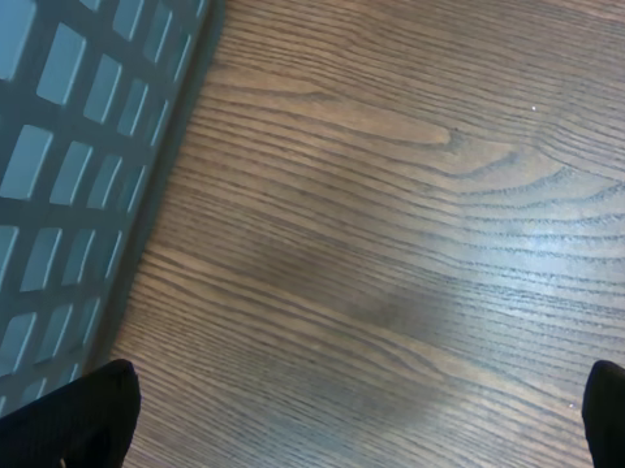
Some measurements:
From the lens, point (380, 100) is about 10.0 inches away.
Seen from the camera, point (82, 134) lies at a depth of 7.0 inches.
The photo places point (509, 242) at a depth of 9.2 inches.
Along the camera's viewing axis, point (389, 219) is 9.7 inches out.
Point (4, 48) has a depth from the camera of 5.2 inches.
The actual distance between point (17, 215) and point (509, 242) is close to 9.0 inches.
Point (33, 138) lies at roughly 6.1 inches from the camera.
The photo places point (17, 215) at a depth of 6.2 inches.
